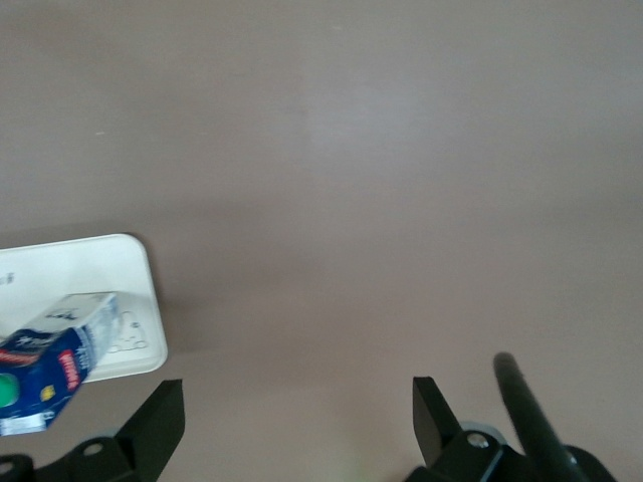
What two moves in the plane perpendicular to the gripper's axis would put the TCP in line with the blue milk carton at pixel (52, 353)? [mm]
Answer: Left 283 mm, down 91 mm.
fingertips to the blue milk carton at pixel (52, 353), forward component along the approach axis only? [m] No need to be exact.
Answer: 0.25 m.
